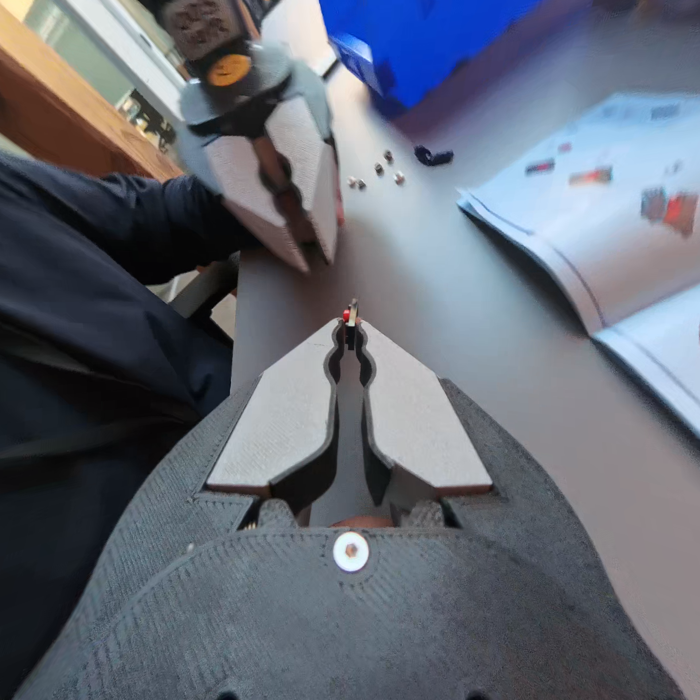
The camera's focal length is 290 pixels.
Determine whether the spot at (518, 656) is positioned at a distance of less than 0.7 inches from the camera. No.
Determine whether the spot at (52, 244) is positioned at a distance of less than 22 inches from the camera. Yes.
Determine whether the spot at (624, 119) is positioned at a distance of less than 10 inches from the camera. Yes.
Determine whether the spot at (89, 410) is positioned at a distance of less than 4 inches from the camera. No.
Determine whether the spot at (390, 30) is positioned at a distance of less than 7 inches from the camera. No.
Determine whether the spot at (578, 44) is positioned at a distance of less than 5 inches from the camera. No.
